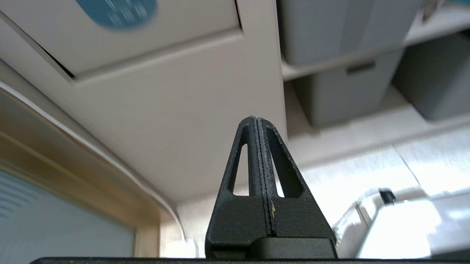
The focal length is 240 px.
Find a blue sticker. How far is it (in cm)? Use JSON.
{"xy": [116, 14], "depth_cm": 31.4}
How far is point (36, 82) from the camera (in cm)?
37.6
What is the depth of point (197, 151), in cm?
57.7
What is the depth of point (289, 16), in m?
0.379
